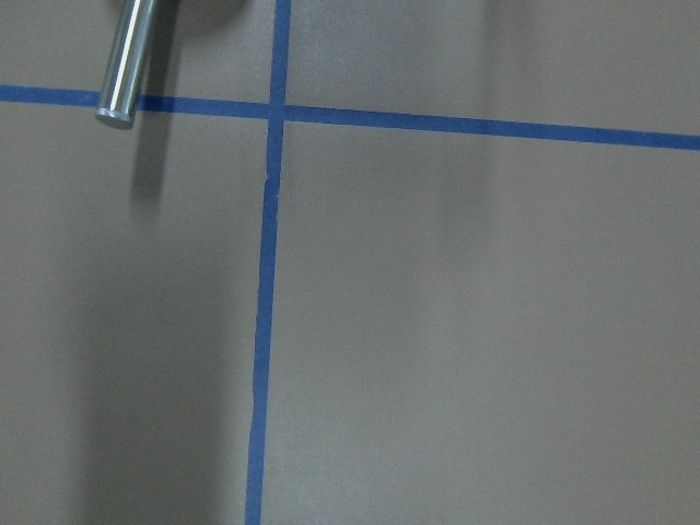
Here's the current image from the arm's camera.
Depth estimate for the surface at (226, 232), please. Round it. Tell me briefly. -> The depth of the surface at (226, 232) is 32cm.
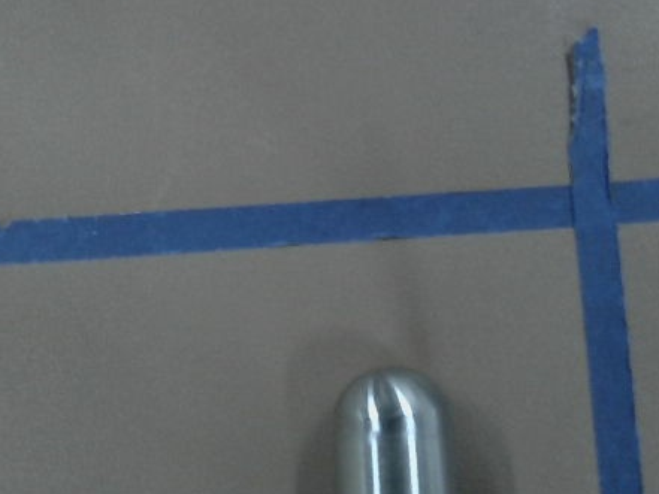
Depth estimate for the surface at (647, 323), please. Round it. Tell me briefly. -> The depth of the surface at (647, 323) is 15cm.
